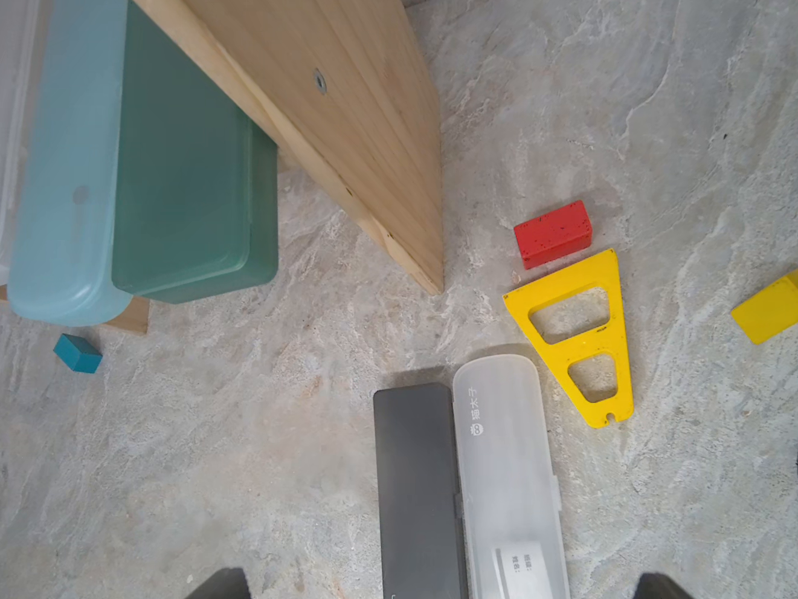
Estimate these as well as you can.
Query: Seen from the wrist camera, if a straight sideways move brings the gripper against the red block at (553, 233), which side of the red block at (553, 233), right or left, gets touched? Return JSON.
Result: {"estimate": "left"}
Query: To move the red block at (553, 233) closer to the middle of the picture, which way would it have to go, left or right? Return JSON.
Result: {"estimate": "left"}
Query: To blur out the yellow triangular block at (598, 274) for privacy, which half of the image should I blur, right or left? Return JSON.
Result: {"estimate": "right"}
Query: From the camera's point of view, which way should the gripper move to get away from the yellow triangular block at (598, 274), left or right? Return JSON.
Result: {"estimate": "left"}
